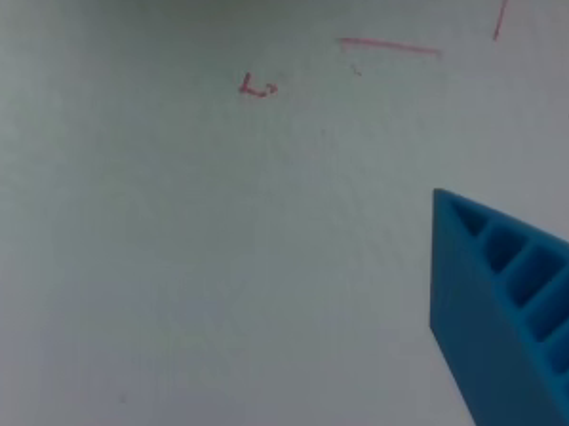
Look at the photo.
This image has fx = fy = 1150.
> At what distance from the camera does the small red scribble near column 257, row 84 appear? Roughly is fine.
41 centimeters
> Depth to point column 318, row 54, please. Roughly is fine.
41 centimeters
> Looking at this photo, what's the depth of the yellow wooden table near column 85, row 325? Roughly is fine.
No yellow wooden table in this image
